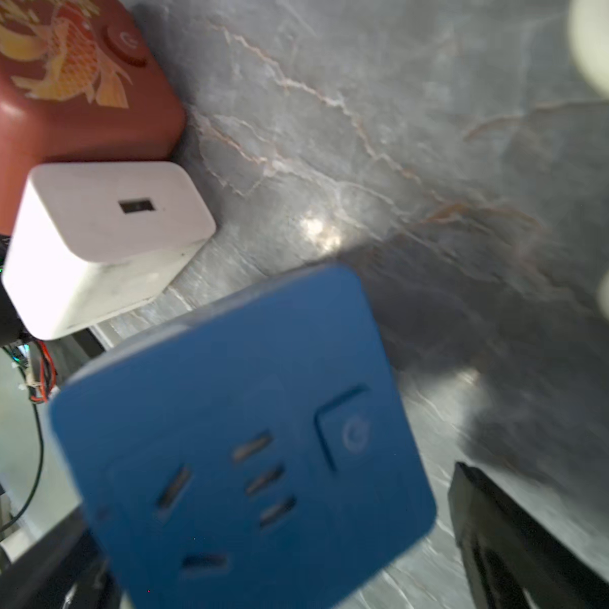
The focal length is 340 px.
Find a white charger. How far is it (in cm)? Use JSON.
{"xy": [114, 225], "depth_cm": 10.4}
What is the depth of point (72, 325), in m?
0.124
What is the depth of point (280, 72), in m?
0.099
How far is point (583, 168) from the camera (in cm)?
7.1
